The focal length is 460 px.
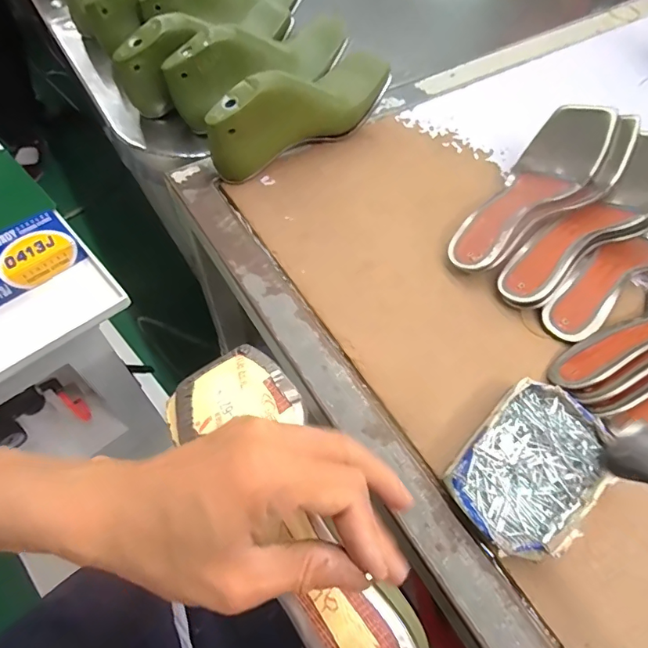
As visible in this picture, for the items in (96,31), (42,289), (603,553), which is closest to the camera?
(603,553)

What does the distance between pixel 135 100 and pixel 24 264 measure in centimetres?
22.3

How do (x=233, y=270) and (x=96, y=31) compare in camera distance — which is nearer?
(x=233, y=270)

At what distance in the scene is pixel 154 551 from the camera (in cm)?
18.1

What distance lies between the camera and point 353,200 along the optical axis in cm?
48.3

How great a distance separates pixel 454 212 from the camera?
48.1 cm

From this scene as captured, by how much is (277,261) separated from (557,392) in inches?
10.57

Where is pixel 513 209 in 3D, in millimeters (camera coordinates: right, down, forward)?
(188, -114, 458)

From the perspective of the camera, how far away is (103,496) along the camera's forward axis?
0.195 metres

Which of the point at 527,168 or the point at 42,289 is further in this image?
the point at 42,289

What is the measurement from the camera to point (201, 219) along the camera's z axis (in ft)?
1.556

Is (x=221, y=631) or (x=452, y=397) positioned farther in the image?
(x=221, y=631)

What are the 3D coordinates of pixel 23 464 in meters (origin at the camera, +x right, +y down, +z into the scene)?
(-0.132, 0.062, 0.203)

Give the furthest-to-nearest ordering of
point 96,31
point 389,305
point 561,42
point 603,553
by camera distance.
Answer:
point 561,42 → point 96,31 → point 389,305 → point 603,553

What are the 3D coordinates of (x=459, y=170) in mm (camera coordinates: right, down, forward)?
(155, -175, 527)

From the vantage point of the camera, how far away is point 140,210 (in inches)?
58.88

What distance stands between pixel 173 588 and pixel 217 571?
19mm

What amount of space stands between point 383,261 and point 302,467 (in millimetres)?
284

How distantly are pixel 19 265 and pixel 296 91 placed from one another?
1.163ft

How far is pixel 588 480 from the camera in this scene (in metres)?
0.330

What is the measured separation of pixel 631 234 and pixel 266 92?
0.371m

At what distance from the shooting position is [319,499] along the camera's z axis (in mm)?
187

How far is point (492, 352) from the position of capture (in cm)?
40.0
